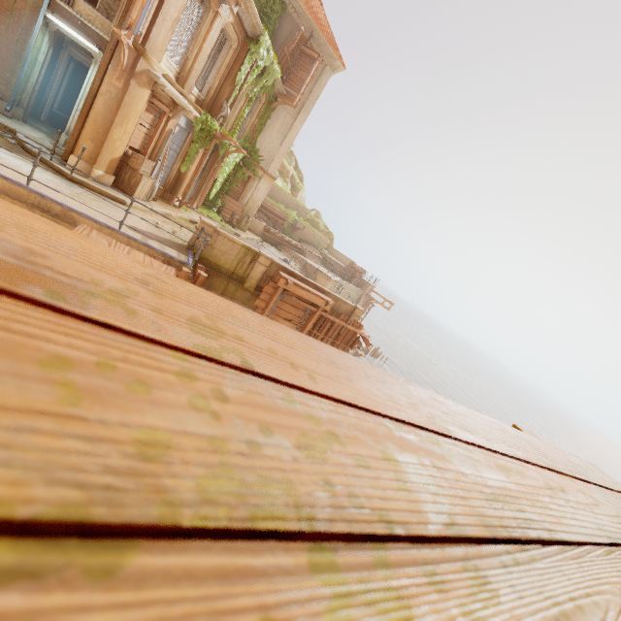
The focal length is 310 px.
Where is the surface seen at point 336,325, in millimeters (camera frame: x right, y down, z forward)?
(1183, 692, 14289)

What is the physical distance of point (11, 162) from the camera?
8320 mm

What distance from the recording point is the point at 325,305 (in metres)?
13.0

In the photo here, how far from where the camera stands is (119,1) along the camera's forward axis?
11.8m

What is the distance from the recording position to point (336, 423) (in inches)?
14.2

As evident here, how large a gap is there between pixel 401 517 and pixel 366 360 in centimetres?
4382

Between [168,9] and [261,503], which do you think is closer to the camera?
[261,503]

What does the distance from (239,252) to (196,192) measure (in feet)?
30.7

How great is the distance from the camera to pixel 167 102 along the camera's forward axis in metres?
12.6

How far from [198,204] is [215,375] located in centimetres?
2078

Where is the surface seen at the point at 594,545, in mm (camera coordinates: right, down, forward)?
(484, 401, 530)

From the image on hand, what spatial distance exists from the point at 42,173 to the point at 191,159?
7.64 metres

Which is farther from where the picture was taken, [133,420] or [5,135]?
[5,135]

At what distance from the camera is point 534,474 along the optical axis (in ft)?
2.19

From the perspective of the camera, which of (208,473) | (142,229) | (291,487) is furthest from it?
(142,229)

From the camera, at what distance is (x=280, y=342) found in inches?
19.2

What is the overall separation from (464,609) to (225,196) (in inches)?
912

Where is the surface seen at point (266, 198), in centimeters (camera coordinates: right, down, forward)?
(-408, -1035, 2869)

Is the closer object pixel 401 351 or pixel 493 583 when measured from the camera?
pixel 493 583

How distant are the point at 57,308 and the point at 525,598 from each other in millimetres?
488

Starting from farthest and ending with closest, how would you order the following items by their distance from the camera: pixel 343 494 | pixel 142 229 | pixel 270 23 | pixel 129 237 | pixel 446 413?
pixel 270 23 → pixel 142 229 → pixel 129 237 → pixel 446 413 → pixel 343 494

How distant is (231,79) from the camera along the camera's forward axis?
1466cm

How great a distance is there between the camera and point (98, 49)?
11664 millimetres
